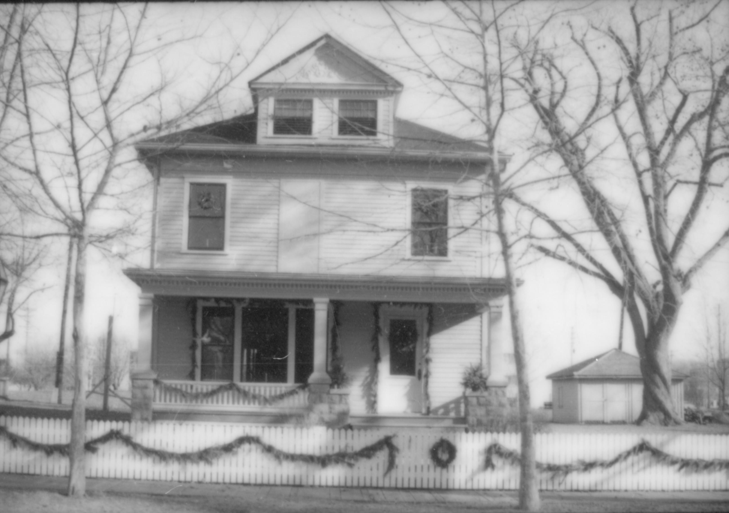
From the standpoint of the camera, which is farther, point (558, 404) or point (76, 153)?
point (558, 404)

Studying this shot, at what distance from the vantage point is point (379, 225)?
17750 mm

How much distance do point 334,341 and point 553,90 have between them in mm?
8726

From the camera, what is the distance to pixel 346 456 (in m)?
12.2

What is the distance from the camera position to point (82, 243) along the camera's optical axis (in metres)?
10.4

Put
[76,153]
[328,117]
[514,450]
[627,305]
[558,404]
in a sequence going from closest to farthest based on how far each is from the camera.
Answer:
[76,153], [514,450], [627,305], [328,117], [558,404]

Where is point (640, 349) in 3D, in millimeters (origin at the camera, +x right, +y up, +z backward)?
(6104, -2045, -16750)

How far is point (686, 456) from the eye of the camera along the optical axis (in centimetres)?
1243

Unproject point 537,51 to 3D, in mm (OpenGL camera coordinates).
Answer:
(2446, 2888, -10703)

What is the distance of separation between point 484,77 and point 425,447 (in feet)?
19.2

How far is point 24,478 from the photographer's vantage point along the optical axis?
1188 centimetres

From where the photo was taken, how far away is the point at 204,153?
17.8 meters

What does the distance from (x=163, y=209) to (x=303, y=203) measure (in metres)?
3.42

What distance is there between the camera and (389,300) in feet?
56.3

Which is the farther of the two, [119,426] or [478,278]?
[478,278]

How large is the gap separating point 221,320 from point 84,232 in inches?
322

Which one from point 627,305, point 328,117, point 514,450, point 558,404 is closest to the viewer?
point 514,450

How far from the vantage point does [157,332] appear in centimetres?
1791

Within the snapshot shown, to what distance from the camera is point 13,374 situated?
25969 millimetres

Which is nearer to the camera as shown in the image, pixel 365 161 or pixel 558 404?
pixel 365 161

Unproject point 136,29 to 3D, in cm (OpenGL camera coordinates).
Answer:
(-320, 318, -1066)

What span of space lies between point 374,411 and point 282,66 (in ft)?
27.4

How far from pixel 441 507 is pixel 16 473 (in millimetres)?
6967
